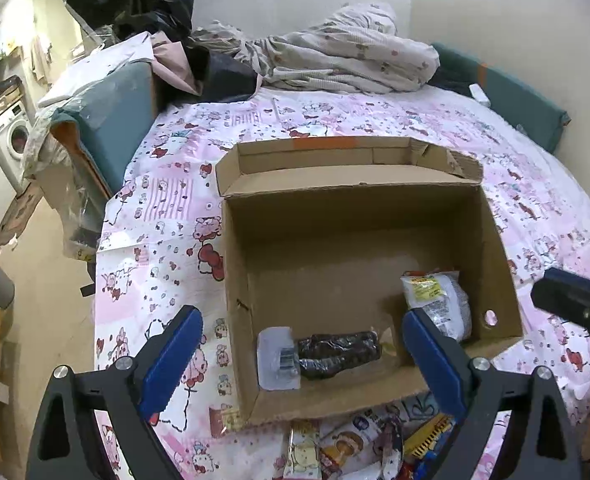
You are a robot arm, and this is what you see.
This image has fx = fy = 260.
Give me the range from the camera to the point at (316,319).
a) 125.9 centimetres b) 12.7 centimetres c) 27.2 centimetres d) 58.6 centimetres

c) 27.2 centimetres

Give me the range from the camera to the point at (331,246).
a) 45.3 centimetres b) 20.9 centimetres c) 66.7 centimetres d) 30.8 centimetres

d) 30.8 centimetres

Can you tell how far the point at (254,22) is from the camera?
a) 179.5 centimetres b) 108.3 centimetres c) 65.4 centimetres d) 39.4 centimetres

b) 108.3 centimetres

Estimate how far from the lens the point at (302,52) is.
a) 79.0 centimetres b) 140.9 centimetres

a) 79.0 centimetres

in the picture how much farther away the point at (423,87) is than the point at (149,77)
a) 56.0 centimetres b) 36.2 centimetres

b) 36.2 centimetres

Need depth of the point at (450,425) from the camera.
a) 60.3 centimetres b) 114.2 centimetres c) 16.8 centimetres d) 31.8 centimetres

c) 16.8 centimetres

